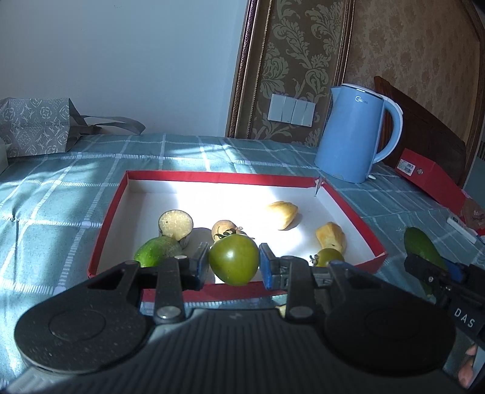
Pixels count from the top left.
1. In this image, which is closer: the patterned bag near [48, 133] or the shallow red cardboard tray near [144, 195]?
the shallow red cardboard tray
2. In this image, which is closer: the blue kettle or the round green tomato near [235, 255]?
the round green tomato
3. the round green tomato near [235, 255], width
32mm
